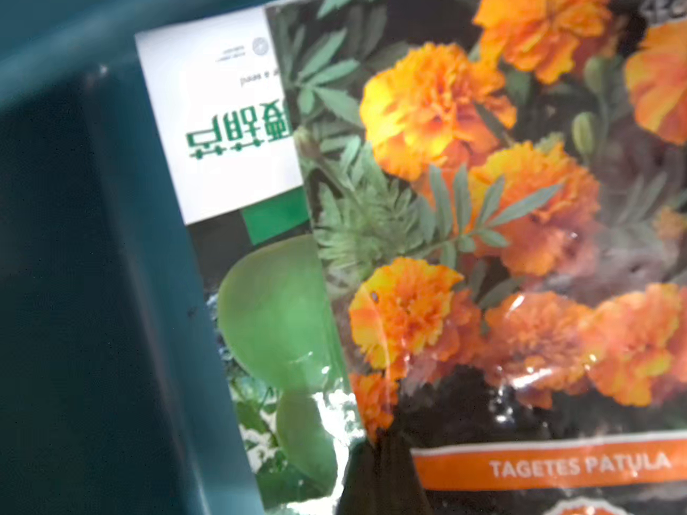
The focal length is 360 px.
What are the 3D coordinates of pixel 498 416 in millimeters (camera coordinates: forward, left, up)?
(92, -42, -40)

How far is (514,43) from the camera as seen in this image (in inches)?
3.42

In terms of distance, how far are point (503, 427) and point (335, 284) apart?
0.06 meters

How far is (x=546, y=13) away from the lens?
0.09 metres

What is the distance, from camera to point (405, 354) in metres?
0.10

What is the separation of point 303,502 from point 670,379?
0.341 ft

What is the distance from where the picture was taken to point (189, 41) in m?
0.10

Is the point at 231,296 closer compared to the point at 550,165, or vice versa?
the point at 550,165

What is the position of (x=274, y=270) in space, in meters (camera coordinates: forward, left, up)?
(0.106, 0.019, -0.004)

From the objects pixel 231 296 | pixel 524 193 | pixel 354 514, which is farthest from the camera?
pixel 231 296

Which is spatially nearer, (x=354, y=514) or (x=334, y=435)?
(x=354, y=514)

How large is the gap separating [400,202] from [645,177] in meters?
0.06

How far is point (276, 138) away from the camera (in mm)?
102

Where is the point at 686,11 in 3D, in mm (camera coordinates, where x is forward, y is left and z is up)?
(79, -81, 54)

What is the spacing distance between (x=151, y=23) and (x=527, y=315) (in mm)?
128

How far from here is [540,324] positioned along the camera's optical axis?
0.09 meters

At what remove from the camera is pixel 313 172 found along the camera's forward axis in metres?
0.10

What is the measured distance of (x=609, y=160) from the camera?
0.08 m

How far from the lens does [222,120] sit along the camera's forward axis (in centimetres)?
10.4

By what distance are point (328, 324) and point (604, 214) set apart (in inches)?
3.03

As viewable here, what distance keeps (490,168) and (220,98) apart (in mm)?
75

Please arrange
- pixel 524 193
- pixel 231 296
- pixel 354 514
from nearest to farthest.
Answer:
1. pixel 354 514
2. pixel 524 193
3. pixel 231 296
